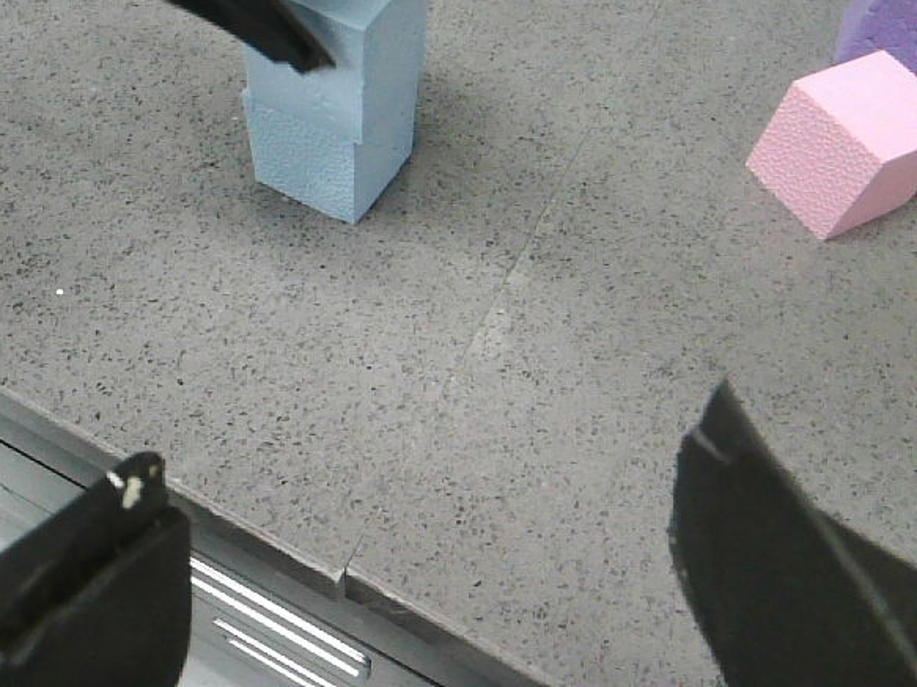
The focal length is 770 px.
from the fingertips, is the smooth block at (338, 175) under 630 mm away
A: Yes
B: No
A
